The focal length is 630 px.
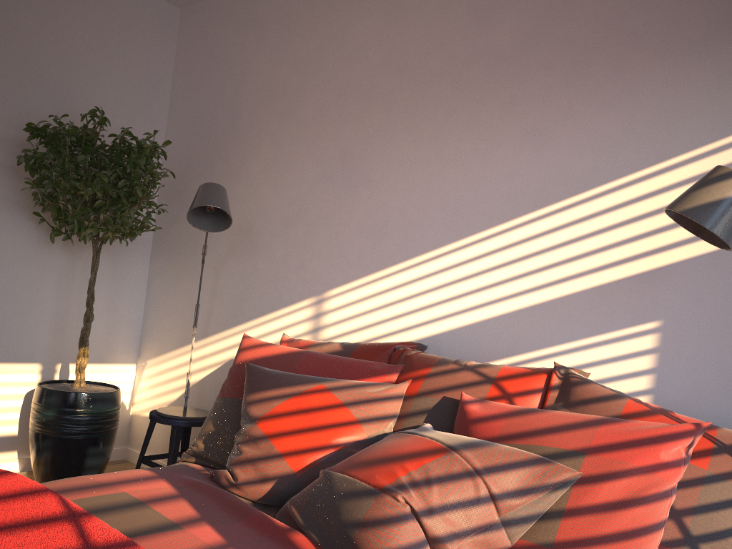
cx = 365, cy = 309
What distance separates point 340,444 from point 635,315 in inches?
44.1

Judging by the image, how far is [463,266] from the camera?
2651 mm

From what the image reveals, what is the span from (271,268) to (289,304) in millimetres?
248

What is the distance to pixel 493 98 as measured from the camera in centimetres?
262

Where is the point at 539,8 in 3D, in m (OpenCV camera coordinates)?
(0.69, -1.20, 2.53)

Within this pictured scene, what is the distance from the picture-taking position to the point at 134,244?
13.0 ft

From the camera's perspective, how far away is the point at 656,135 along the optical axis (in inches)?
87.2

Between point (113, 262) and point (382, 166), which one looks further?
point (113, 262)

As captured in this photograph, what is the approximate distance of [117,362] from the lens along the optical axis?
3959 mm

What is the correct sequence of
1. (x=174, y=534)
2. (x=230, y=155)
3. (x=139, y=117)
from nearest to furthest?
(x=174, y=534), (x=230, y=155), (x=139, y=117)

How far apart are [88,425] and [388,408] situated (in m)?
1.85

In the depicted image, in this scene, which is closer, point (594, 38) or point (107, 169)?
point (594, 38)

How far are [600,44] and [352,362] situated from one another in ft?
4.96

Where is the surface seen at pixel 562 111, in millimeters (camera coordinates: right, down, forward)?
(757, -762, 2433)

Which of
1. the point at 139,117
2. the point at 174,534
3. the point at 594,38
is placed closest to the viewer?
the point at 174,534

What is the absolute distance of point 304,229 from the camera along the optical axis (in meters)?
3.24

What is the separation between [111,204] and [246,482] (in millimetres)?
1924

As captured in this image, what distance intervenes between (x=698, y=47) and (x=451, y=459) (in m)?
1.66

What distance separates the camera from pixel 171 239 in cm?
394

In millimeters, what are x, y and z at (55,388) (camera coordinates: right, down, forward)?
(-1631, 416, 3323)

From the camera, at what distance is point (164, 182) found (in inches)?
159

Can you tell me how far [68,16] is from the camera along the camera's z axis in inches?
139
